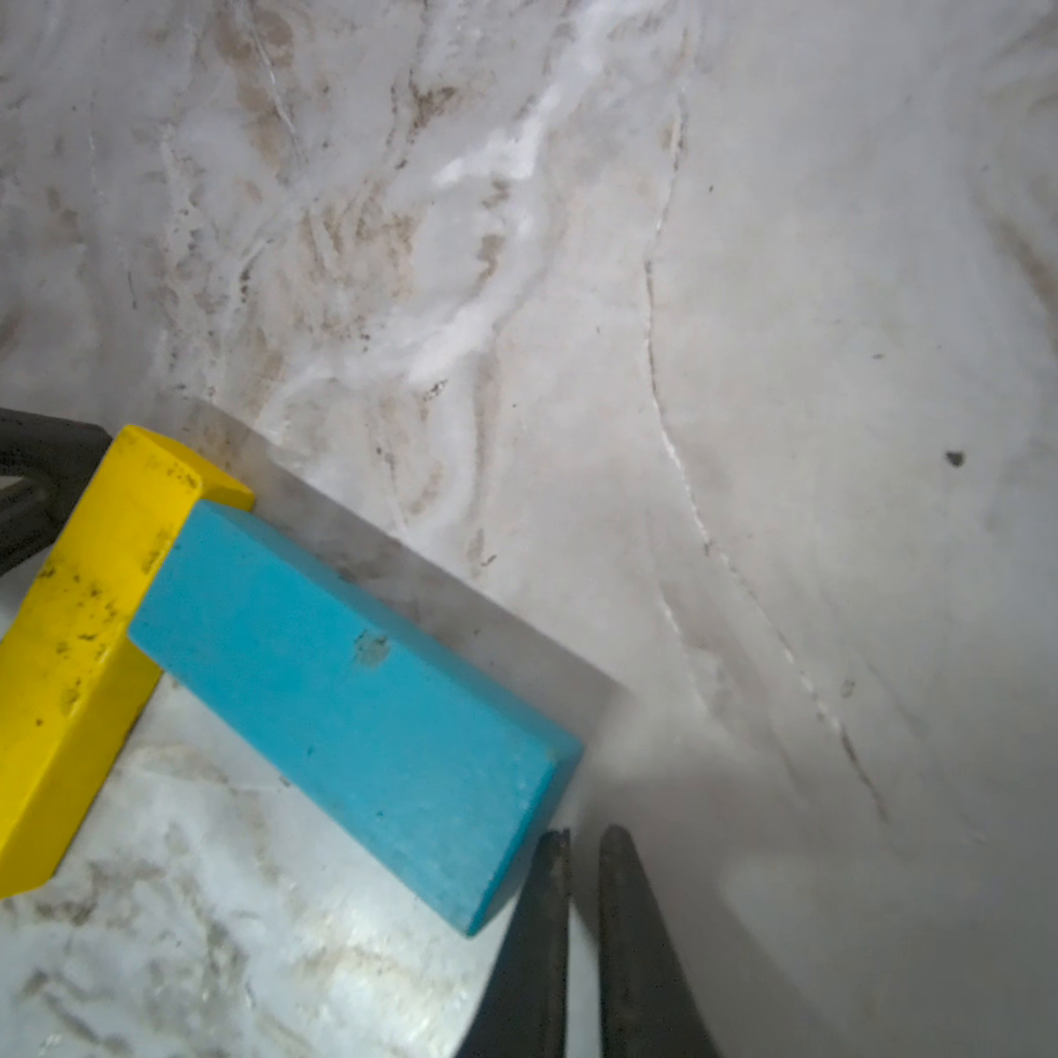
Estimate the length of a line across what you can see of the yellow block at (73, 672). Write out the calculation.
Actual size ≈ 3.2 cm
Edges: (5, 634), (141, 710)
Size in the image = √((141 - 5)² + (710 - 634)²) = 156 px
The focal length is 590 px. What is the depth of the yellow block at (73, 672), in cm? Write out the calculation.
Distance from the camera = focal length · actual size / size in the image = 590 · 3.2 / 156 = 12.1 cm
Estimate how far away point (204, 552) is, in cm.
11.6
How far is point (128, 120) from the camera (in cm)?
17.6
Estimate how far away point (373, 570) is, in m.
0.122
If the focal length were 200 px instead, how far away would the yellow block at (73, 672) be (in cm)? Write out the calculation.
Distance from the camera = focal length · actual size / size in the image = 200 · 3.2 / 156 = 4.1 cm
